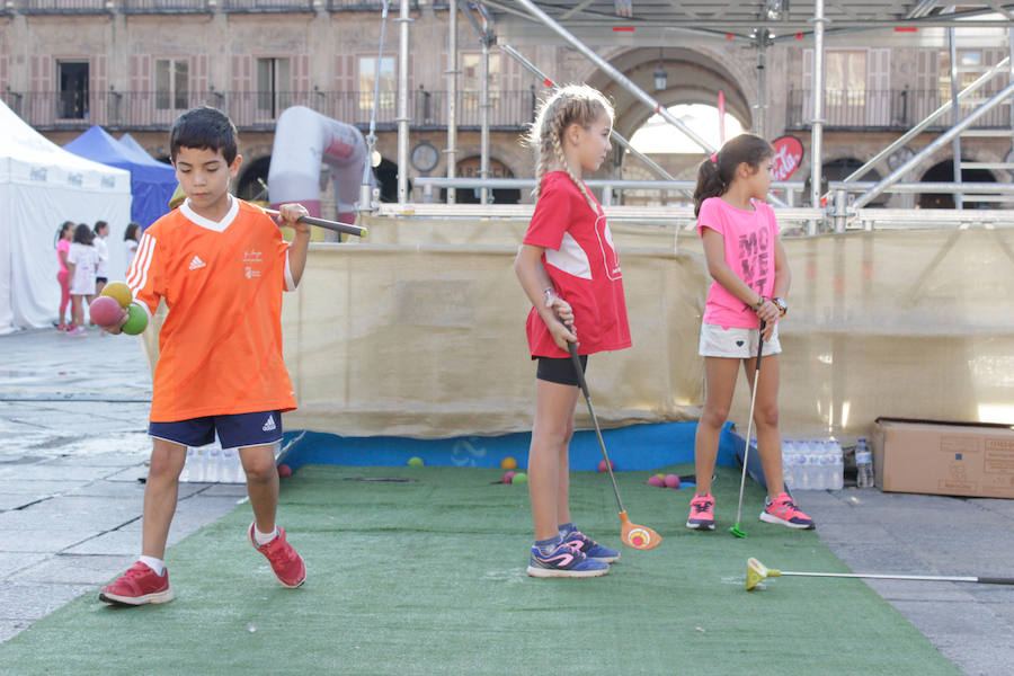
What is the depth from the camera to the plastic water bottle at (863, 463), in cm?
523.0
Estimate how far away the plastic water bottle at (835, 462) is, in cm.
518.8
